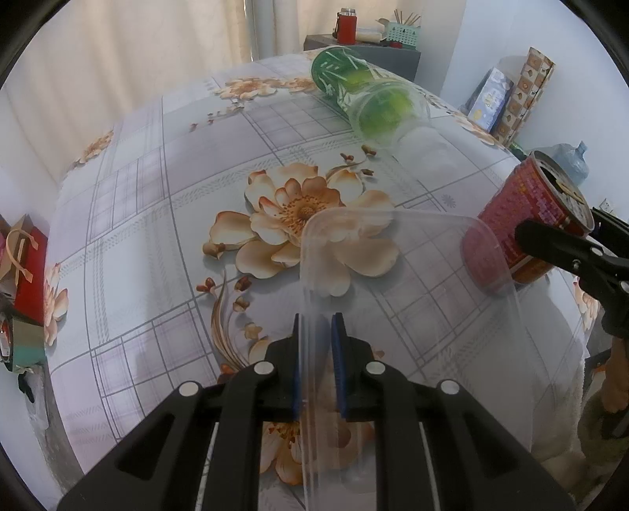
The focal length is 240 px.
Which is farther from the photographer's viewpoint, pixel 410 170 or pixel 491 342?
pixel 410 170

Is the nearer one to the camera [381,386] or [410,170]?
[381,386]

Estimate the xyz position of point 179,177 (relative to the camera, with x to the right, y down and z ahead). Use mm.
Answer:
(-112, -72, 170)

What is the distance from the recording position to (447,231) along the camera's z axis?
0.497 feet

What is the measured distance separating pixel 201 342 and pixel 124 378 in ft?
0.198

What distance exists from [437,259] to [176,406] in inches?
6.12

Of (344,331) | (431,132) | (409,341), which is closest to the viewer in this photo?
(344,331)

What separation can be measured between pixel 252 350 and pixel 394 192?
0.465 ft

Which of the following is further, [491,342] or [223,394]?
[491,342]

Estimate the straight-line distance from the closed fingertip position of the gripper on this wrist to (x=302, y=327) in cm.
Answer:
2.8

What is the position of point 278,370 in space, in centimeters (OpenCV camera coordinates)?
(-1.2, 3.5, 7.5)

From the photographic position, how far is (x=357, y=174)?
0.172 metres

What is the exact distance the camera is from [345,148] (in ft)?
0.616

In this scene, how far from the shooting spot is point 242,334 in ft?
0.384

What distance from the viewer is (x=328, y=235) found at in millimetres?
146

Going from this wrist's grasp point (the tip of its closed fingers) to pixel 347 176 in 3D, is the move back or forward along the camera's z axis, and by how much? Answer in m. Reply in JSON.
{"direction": "forward", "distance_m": 0.040}

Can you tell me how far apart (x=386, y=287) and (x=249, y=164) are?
137mm

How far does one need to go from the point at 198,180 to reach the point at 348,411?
0.183 m

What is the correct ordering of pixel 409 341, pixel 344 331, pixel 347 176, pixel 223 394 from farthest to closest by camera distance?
pixel 347 176
pixel 409 341
pixel 344 331
pixel 223 394

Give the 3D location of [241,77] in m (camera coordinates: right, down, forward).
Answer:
(-0.113, -0.292, 0.282)

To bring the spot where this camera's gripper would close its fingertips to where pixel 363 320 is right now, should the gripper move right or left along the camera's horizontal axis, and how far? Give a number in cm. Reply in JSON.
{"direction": "right", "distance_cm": 2.7}

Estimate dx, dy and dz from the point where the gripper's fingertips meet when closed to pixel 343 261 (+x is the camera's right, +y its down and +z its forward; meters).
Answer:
(0.018, -0.036, 0.008)

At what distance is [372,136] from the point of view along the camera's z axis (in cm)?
18.8

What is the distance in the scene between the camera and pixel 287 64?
0.315m

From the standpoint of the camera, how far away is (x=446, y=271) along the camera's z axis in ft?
0.452

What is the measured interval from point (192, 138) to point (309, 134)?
0.119 meters

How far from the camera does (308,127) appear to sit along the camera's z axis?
0.663ft
